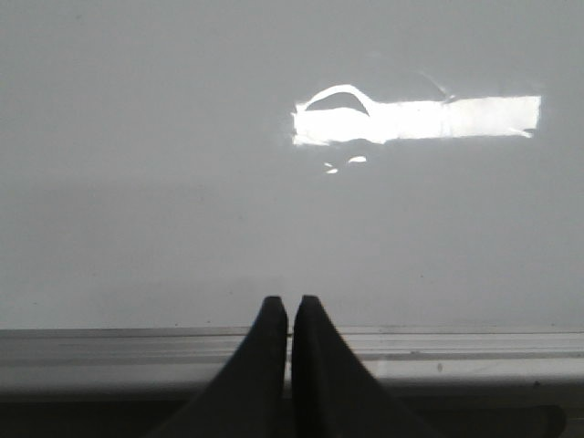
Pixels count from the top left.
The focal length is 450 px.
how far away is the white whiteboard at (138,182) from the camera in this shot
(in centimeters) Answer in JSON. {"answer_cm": 17.1}
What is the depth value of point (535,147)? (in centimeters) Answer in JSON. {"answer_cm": 18.3}
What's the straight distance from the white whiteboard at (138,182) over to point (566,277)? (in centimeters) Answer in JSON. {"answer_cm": 16.5}
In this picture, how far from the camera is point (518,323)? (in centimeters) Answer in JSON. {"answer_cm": 16.8}
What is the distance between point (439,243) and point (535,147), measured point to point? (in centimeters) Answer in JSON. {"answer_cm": 5.7}
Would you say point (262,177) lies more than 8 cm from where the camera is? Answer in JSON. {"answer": true}
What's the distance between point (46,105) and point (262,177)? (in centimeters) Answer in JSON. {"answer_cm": 8.6}
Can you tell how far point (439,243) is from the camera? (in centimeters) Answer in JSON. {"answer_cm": 17.2}
